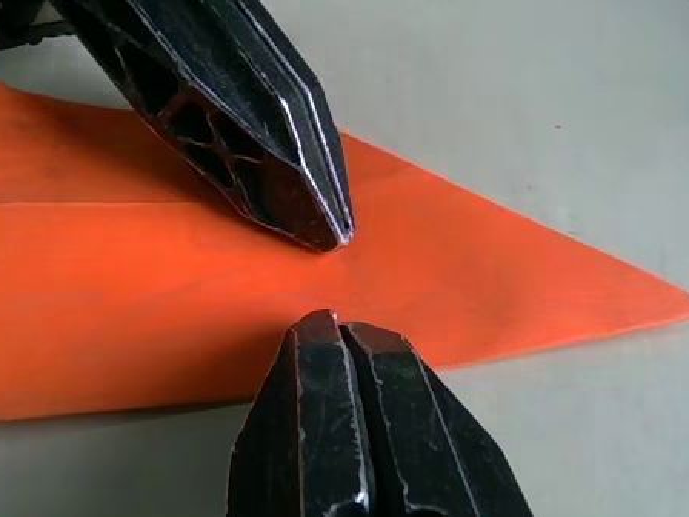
Depth reading at the point at column 339, row 311?
Answer: 11.5 centimeters
what is distance of the point at column 411, row 256 to the camera
Answer: 12.4 centimeters
How far from the camera would you say the point at column 479, row 439 is?
Answer: 7.1 centimeters
Range to the point at column 609, row 326?
Answer: 12.1 centimeters
